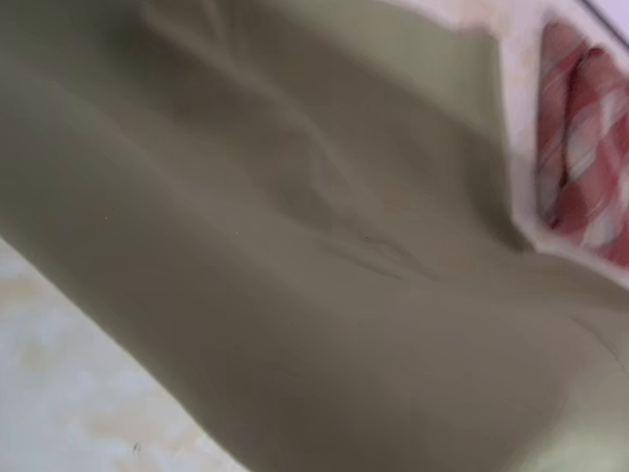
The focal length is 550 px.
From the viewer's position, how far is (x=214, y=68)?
0.323 meters

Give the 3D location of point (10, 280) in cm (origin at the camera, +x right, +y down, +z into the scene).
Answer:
(-13.1, 1.8, 28.8)

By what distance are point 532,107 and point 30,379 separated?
45.4 centimetres

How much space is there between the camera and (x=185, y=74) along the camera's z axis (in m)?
0.319

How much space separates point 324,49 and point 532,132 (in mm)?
249

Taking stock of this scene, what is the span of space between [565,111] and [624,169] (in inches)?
4.24

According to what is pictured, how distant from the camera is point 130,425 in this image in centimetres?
30.8

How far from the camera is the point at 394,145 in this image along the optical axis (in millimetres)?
410

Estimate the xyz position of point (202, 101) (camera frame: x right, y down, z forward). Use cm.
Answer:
(-5.7, -6.9, 32.0)

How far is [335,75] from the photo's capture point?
15.33 inches

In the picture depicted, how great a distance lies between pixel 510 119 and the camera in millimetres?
501

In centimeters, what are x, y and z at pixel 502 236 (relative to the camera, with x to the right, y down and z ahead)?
(16.4, 0.0, 45.6)

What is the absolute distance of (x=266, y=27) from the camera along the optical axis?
36.3cm

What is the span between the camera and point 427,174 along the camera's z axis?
0.424 metres

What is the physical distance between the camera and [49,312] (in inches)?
11.60
